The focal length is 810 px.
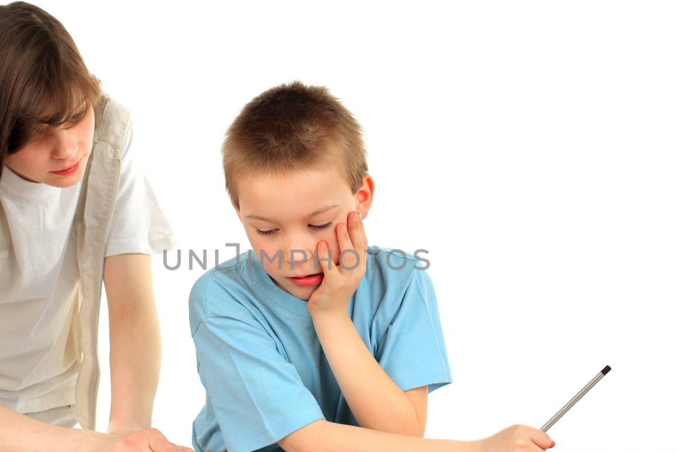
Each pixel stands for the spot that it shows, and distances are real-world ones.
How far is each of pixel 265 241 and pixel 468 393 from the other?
5.27ft

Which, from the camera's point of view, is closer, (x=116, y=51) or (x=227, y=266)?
(x=227, y=266)

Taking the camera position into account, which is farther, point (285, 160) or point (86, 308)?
point (86, 308)

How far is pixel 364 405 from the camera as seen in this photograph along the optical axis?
1.07m

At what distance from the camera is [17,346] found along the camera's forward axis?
4.61 feet

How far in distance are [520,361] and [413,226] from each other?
1.77ft

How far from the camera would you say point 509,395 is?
253 cm

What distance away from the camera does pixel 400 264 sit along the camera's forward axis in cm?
122

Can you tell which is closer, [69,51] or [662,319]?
[69,51]

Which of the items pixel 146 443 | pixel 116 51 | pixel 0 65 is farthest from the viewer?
pixel 116 51

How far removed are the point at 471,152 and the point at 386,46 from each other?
423 mm

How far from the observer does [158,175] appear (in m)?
2.44

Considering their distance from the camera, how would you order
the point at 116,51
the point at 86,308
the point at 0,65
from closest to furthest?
the point at 0,65, the point at 86,308, the point at 116,51

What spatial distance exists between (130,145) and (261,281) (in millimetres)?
424

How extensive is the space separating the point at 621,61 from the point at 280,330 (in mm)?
1835

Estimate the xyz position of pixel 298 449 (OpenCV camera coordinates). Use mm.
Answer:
(-51, 286, 1024)

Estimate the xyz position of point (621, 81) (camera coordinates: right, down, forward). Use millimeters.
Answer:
(872, -446, 2581)

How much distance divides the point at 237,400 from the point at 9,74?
56 centimetres

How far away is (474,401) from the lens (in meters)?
2.52

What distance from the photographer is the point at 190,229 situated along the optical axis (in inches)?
95.8

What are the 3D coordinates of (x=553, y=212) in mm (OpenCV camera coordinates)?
(664, -41, 2565)

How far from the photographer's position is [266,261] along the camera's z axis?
3.61 feet

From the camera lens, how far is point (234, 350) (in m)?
1.07
